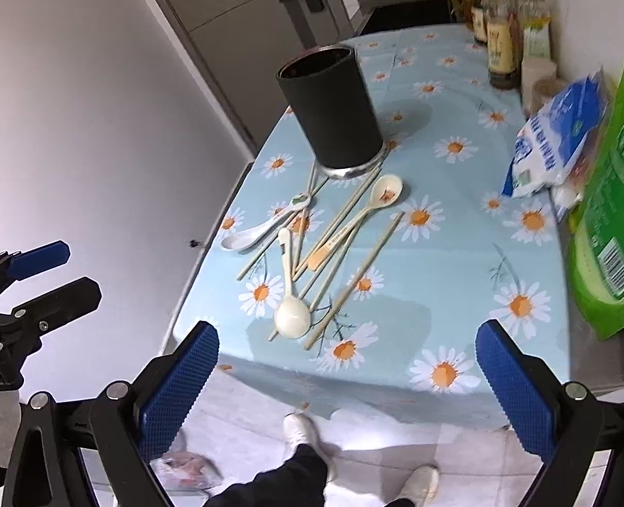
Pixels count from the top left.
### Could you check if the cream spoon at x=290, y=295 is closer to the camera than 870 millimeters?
yes

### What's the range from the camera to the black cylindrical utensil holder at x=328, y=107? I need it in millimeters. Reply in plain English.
The distance between the lens and the black cylindrical utensil holder at x=328, y=107 is 361 millimeters.

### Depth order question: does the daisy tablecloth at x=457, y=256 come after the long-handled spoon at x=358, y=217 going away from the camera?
no

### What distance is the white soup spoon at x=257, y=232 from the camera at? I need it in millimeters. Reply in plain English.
Seen from the camera, the white soup spoon at x=257, y=232 lies at a depth of 446 millimeters.

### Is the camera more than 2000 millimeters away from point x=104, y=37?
no

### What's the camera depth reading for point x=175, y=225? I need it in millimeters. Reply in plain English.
The image puts point x=175, y=225 at a depth of 1655 millimeters.

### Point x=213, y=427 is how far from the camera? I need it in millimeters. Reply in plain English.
The range from the camera to point x=213, y=427 is 1245 millimeters.

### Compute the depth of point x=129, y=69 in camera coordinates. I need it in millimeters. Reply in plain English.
The image puts point x=129, y=69 at a depth of 1229 millimeters.

